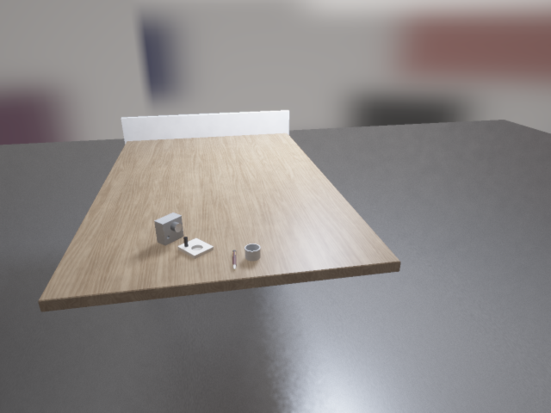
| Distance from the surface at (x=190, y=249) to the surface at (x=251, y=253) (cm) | 16 |
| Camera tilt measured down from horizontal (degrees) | 24 |
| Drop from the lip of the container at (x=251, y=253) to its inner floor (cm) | 2 |
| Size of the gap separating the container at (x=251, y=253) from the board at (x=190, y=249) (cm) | 9 |
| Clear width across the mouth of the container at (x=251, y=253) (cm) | 3 |
